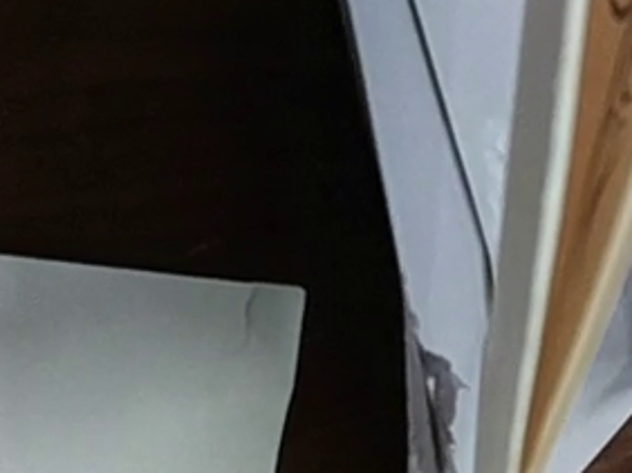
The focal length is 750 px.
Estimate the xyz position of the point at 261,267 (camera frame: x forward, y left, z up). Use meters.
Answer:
(0.159, 0.012, -0.007)

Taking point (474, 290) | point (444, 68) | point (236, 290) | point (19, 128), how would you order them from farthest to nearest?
point (474, 290), point (444, 68), point (236, 290), point (19, 128)

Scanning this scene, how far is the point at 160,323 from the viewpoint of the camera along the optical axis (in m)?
0.15

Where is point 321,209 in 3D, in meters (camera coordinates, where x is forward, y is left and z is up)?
(0.166, -0.001, 0.006)

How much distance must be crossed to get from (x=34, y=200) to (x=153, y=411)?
48 millimetres

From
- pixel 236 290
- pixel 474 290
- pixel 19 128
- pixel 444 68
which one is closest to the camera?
pixel 19 128

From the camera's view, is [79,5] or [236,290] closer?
[79,5]

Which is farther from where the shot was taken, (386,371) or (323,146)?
(386,371)

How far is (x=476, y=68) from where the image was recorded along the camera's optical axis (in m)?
0.19

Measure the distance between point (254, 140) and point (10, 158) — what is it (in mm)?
50

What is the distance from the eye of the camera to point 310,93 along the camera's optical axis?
0.519 feet

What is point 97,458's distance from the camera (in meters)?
0.14

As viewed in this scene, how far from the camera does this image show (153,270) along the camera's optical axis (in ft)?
0.47

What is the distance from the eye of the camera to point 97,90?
0.428ft

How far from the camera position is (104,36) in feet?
0.42

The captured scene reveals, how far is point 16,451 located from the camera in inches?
5.18

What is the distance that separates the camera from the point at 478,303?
0.666ft

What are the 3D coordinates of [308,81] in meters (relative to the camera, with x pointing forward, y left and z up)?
(0.157, 0.002, 0.032)

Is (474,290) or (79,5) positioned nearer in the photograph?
(79,5)

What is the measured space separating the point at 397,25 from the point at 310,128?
1.30 inches

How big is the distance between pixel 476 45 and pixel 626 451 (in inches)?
7.49

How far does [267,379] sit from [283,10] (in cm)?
7.9

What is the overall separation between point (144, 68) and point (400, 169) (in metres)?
0.07
